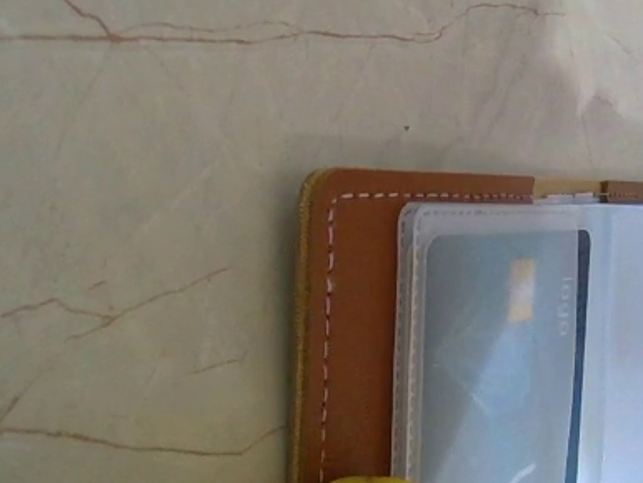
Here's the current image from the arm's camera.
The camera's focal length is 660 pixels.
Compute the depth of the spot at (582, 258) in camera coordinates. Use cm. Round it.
Approximately 13 centimeters.
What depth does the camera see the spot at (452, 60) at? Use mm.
113 millimeters, roughly.
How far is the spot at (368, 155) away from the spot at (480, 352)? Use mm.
I'd say 36 millimeters.
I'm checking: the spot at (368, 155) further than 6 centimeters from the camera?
Yes.
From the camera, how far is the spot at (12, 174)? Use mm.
63 millimeters, roughly.
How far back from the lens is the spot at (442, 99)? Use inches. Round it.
The depth is 4 inches.
